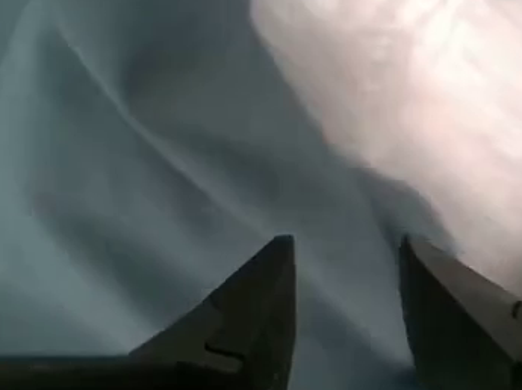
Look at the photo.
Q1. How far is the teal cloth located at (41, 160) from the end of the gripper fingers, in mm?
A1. 119 millimeters

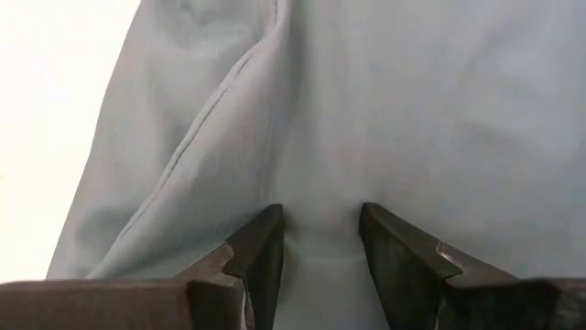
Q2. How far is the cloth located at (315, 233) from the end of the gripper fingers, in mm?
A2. 6 millimeters

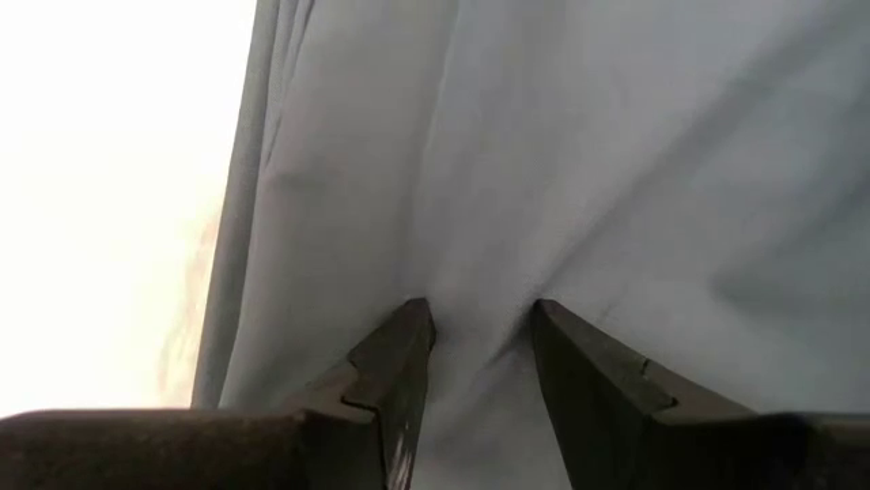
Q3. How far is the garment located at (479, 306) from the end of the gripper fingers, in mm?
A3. 4 millimeters

